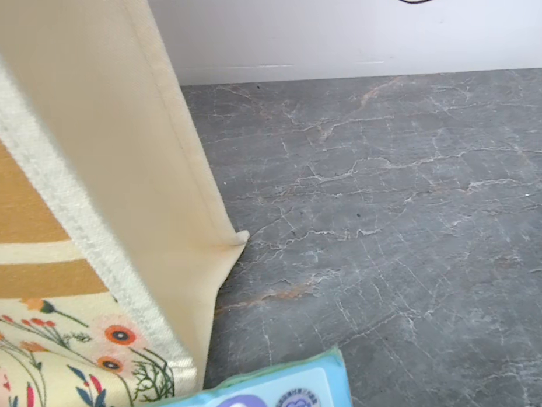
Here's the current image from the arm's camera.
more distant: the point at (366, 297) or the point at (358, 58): the point at (358, 58)
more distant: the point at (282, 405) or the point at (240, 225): the point at (240, 225)
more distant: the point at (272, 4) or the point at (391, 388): the point at (272, 4)
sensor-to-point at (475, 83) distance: 38.4 cm
